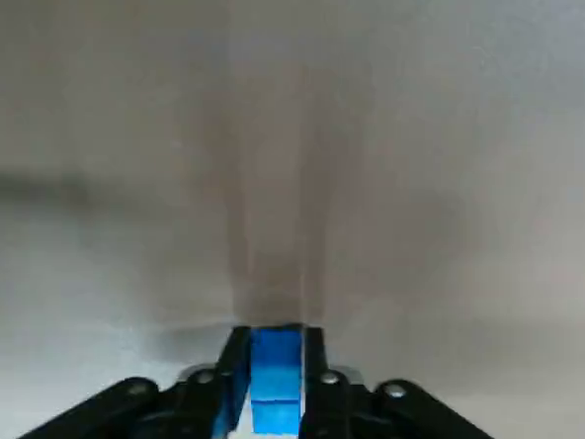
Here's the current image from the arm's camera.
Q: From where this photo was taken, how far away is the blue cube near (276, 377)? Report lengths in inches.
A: Somewhere near 5.3 in.
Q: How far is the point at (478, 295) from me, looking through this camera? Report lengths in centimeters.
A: It's roughly 14.9 cm from the lens.
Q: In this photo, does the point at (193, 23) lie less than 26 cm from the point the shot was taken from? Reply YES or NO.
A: YES.
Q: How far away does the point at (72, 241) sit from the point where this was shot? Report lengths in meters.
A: 0.140 m.
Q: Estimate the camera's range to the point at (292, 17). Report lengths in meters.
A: That's 0.112 m.
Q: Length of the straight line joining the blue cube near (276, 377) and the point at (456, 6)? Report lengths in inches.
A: Approximately 5.2 in.
